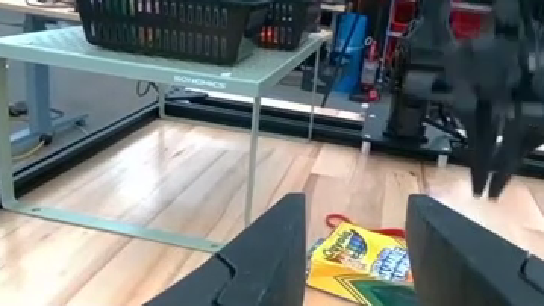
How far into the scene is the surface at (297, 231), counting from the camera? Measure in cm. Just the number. 9.1
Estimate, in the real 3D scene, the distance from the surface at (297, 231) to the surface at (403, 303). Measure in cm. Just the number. 29.6
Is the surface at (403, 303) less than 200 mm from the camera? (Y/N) N
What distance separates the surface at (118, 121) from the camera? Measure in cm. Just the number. 65.8
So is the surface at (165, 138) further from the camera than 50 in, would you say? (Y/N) N
